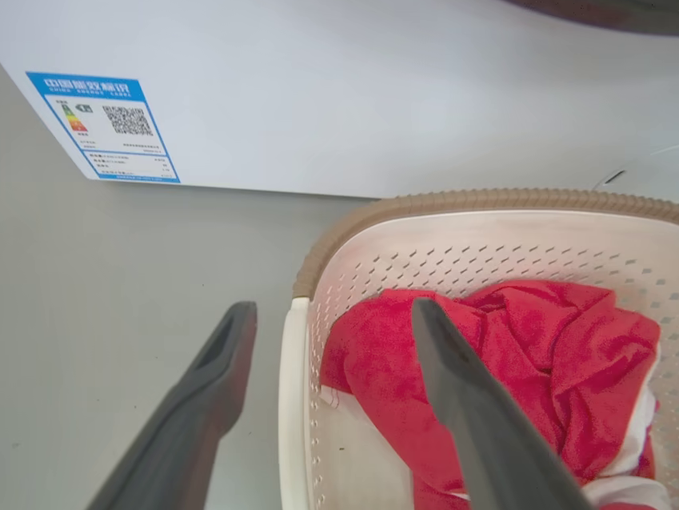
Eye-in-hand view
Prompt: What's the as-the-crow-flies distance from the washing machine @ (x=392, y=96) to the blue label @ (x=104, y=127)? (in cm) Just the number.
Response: 19.8

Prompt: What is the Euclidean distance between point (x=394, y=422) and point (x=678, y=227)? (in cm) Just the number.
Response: 22.0

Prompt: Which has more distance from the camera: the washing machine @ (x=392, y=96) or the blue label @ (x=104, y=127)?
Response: blue label

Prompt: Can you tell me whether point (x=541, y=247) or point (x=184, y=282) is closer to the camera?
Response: point (x=541, y=247)

